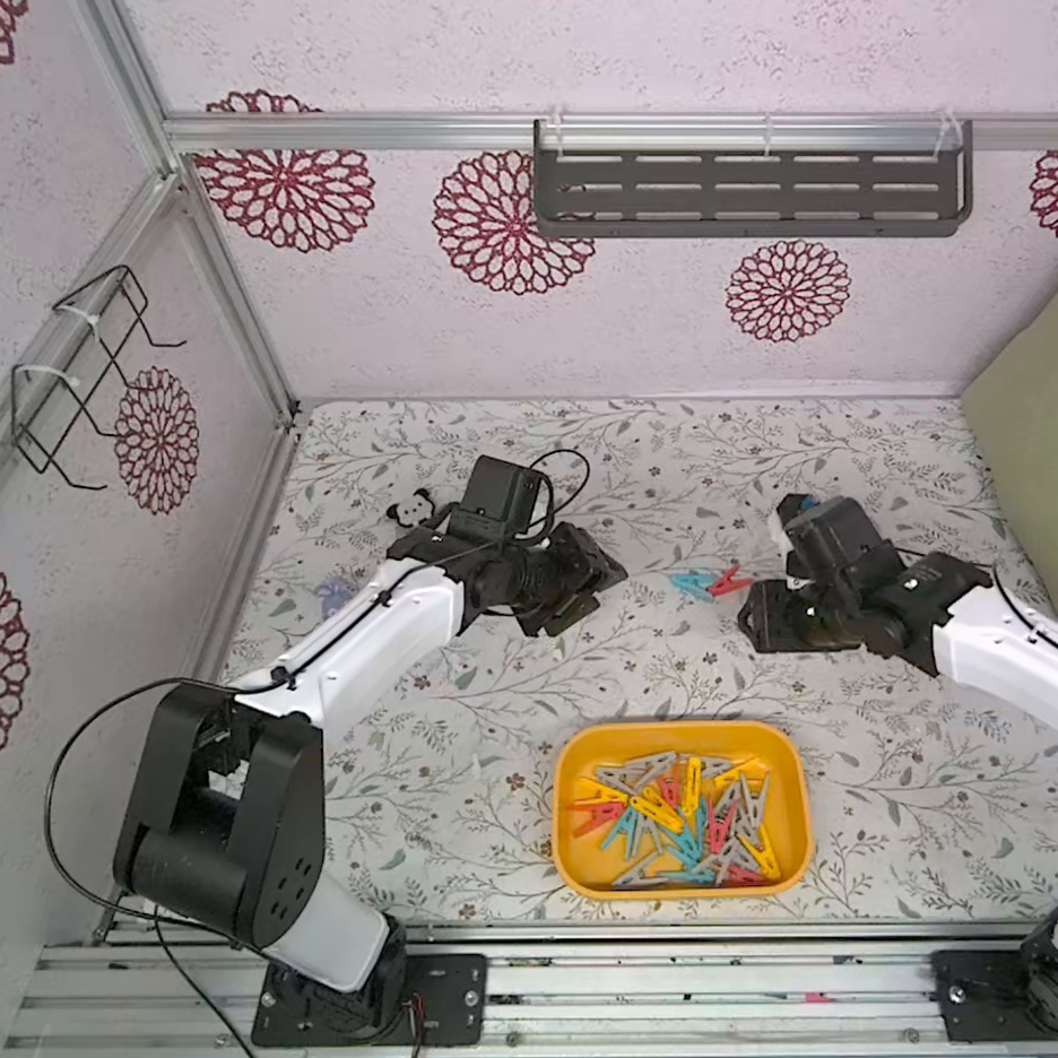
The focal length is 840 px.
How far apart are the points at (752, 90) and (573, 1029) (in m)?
0.959
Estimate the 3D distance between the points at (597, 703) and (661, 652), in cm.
9.7
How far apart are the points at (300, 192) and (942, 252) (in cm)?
81.8
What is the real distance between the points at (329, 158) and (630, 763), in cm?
76.9
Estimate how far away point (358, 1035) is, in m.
0.690
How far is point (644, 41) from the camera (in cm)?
89.0
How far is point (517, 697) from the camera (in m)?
0.950
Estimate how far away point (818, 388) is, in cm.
127.3
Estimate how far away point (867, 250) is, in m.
1.110
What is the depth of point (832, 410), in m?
1.237
